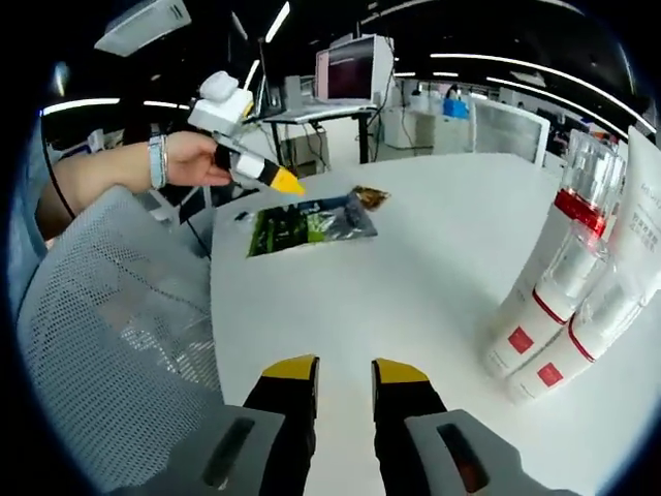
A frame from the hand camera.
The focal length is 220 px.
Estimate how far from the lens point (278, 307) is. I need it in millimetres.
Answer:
188 millimetres.
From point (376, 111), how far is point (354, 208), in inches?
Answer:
17.0 inches.
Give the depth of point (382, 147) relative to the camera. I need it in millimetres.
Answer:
3226 millimetres.
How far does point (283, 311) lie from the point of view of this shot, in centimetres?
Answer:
18.4 centimetres.
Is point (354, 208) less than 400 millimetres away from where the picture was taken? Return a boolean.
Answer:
True
